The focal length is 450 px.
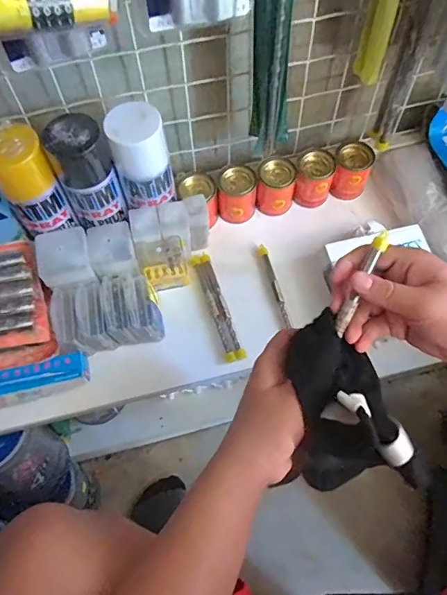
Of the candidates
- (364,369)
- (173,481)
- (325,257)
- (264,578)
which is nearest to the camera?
(364,369)

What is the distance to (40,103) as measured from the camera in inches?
20.99

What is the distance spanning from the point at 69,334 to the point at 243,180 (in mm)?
308

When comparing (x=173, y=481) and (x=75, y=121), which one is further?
(x=173, y=481)

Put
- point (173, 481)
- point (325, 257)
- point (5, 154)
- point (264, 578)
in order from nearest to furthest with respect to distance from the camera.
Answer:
point (5, 154) < point (325, 257) < point (264, 578) < point (173, 481)

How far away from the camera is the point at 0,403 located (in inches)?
21.51

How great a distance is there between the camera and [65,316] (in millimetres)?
540

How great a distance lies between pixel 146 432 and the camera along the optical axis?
847 millimetres

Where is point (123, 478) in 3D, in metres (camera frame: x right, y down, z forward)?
(-0.187, 0.339, 0.849)

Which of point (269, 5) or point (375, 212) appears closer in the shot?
point (269, 5)

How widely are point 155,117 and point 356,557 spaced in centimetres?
77.0

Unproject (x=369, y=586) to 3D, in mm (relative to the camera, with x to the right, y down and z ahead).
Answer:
(243, 481, 757)

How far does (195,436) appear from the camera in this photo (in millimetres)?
875

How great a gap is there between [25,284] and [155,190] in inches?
7.55

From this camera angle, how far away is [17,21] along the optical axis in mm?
296

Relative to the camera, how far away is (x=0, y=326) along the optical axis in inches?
20.59

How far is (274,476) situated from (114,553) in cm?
14.1

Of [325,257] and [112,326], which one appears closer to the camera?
[112,326]

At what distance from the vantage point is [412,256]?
393mm

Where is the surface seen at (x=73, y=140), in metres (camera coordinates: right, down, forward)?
(-0.158, -0.165, 0.478)

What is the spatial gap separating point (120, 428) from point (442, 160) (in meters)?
0.689

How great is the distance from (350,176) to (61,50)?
1.354ft

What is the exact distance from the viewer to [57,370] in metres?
0.554
